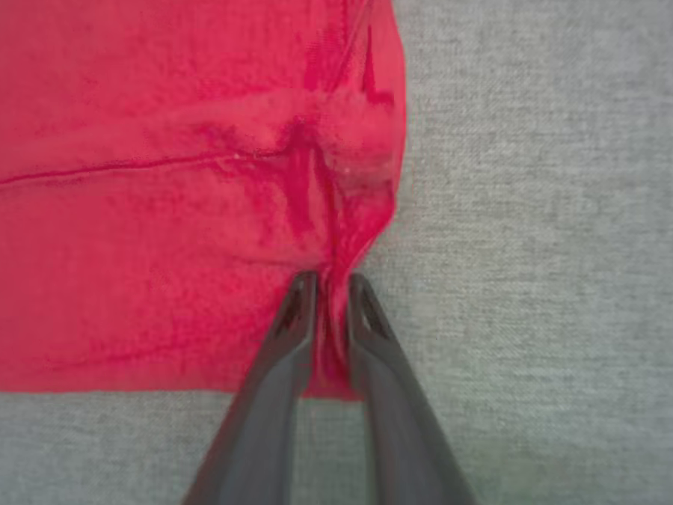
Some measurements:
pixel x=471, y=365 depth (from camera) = 10 centimetres
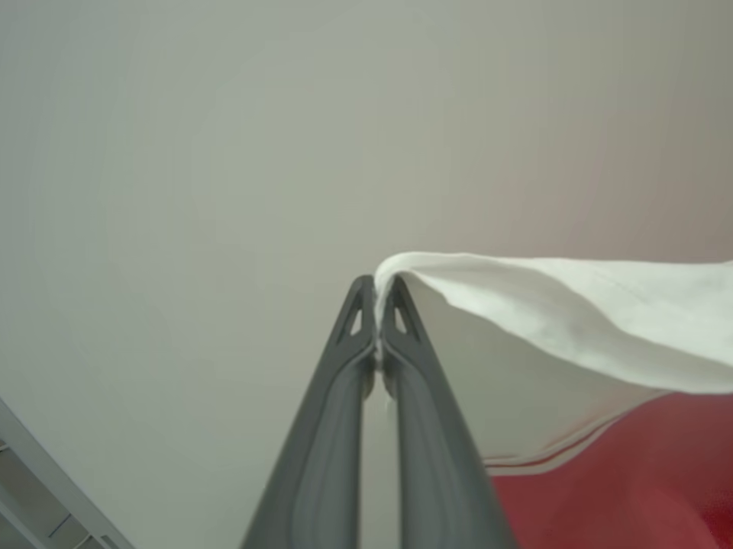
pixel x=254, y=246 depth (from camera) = 31 centimetres
